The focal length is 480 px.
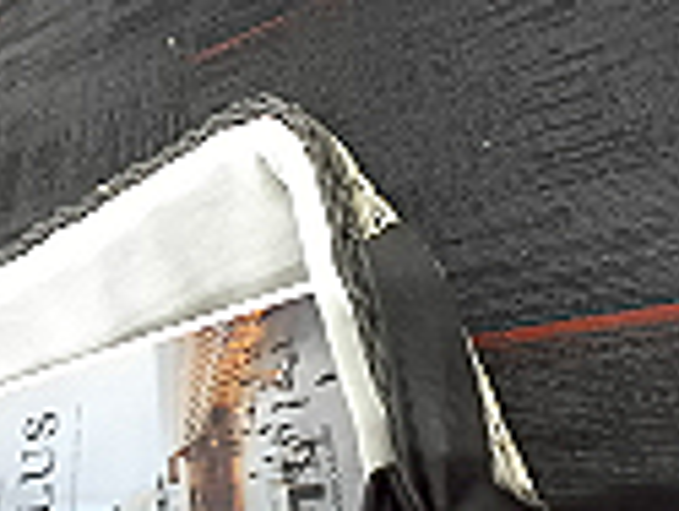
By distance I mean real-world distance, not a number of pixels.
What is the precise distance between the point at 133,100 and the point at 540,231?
428 millimetres

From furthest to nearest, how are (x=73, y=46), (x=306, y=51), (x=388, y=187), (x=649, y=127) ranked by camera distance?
1. (x=73, y=46)
2. (x=306, y=51)
3. (x=388, y=187)
4. (x=649, y=127)

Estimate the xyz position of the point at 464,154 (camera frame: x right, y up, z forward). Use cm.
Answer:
(8.7, 7.0, 32.8)

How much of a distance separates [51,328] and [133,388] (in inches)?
2.29

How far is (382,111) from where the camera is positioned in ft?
1.205

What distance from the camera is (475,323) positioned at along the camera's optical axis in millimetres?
291

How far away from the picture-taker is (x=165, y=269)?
0.798 feet

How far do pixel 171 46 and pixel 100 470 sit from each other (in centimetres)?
42.5

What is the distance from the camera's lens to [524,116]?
12.52 inches

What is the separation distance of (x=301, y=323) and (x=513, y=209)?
6.41 inches

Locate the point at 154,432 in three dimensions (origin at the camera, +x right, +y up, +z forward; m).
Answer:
(-0.093, -0.089, 0.240)

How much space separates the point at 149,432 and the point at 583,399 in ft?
0.754

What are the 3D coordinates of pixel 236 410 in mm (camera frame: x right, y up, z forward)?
(-48, -73, 223)

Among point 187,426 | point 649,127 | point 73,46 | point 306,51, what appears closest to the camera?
point 187,426

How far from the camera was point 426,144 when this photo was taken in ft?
1.123

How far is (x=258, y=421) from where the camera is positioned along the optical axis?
0.216m

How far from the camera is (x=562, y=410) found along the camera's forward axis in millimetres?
257

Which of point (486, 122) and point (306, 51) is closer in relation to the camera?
point (486, 122)

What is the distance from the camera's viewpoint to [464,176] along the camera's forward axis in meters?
0.323

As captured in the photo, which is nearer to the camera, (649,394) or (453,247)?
(649,394)

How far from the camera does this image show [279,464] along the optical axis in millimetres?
204

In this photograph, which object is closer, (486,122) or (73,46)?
(486,122)

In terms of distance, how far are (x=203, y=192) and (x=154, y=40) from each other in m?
0.406
